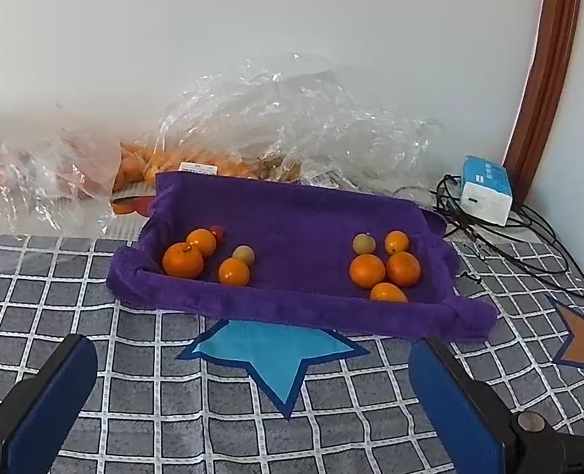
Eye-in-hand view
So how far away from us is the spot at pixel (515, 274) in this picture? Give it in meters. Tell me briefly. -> From where the picture was taken, the spot at pixel (515, 274) is about 0.502 m away.
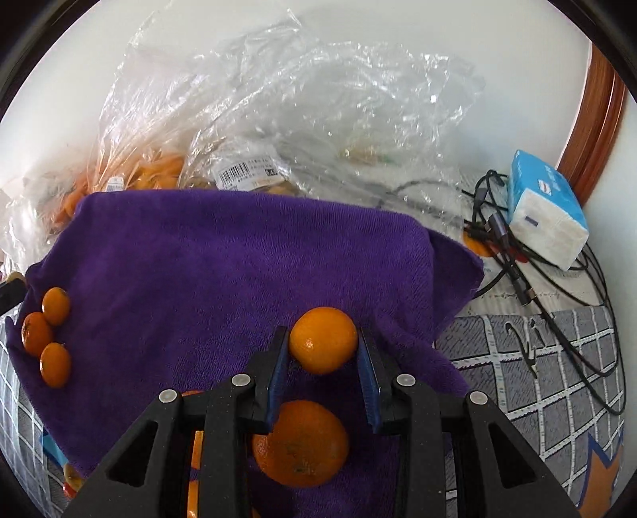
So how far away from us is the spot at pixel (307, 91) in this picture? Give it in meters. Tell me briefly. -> From where the picture was taken, the spot at pixel (307, 91) is about 0.168 m away.
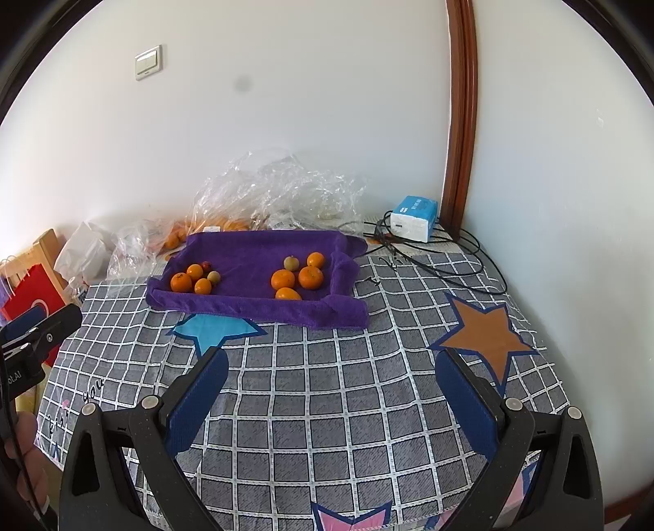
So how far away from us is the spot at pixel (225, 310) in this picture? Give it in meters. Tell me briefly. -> From where the picture was taken, the spot at pixel (225, 310) is about 0.371 m away.
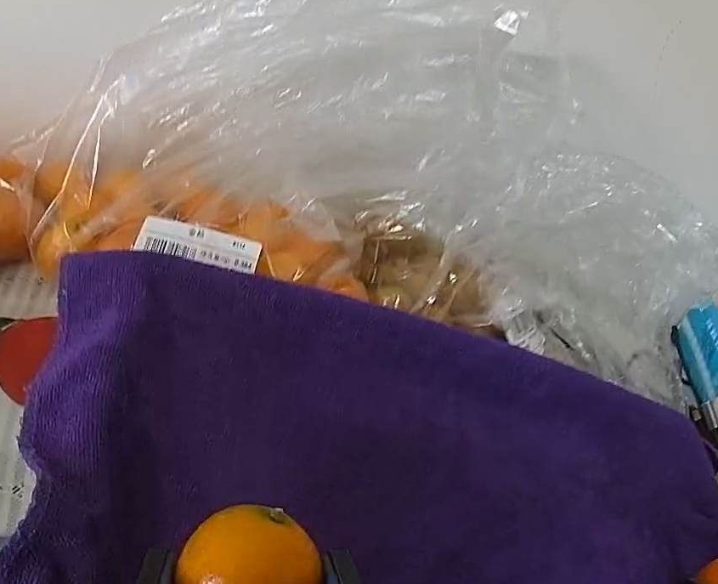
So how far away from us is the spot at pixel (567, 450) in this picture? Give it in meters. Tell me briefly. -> From where the picture was taken, the spot at pixel (567, 450) is about 0.254 m away.
